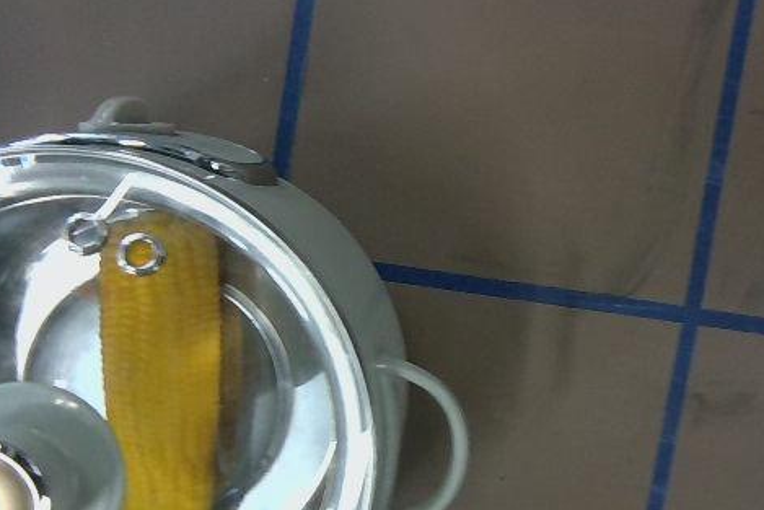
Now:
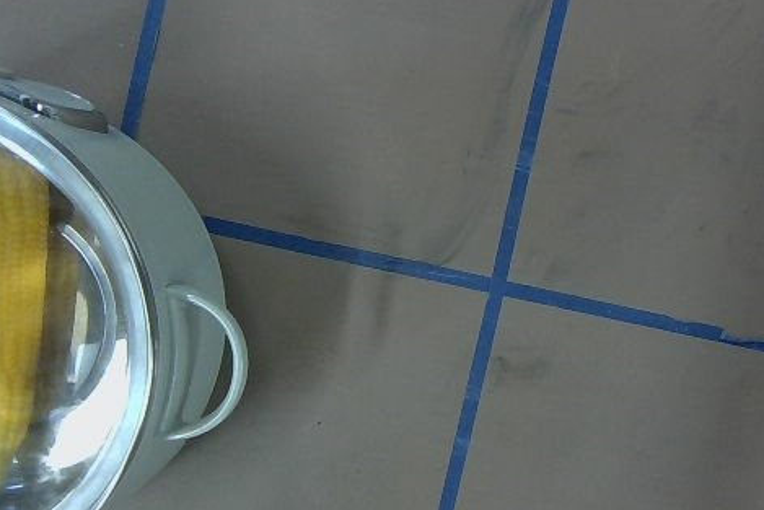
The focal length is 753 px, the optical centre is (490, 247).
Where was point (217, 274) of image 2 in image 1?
[397, 330]
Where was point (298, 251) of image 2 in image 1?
[471, 292]
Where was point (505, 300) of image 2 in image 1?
[700, 330]
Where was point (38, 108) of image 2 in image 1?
[214, 167]
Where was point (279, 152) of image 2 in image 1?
[444, 184]
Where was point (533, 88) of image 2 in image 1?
[721, 90]
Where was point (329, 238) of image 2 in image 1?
[504, 275]
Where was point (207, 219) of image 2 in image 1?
[376, 265]
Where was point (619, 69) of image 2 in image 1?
out of view
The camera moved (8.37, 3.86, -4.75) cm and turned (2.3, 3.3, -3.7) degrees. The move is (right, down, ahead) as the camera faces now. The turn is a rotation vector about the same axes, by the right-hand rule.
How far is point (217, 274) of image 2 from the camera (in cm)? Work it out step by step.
Same point in image 1: (397, 330)
Lens distortion: small
Corrected for the turn = (397, 330) rotated by (-2.3, -3.3, 3.7) degrees = (346, 354)
Shift in x = 346 − 217 = 129 px
Pixels from centre = 346 − 490 = -144 px
Depth = (focal length × move right − pixels from centre × move ahead) / shift = (753 × 8.37 − (-144) × (-4.75)) / 129 = (6302.61 − 684) / 129 = 5618.61 / 129 = 43.6 cm
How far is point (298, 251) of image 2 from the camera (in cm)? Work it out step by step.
Same point in image 1: (471, 292)
Lens distortion: small
Corrected for the turn = (471, 292) rotated by (-2.3, -3.3, 3.7) degrees = (424, 320)
Shift in x = 424 − 298 = 126 px
Pixels from centre = 424 − 490 = -66 px
Depth = (focal length × move right − pixels from centre × move ahead) / shift = (753 × 8.37 − (-66) × (-4.75)) / 126 = (6302.61 − 313.5) / 126 = 5989.11 / 126 = 47.5 cm
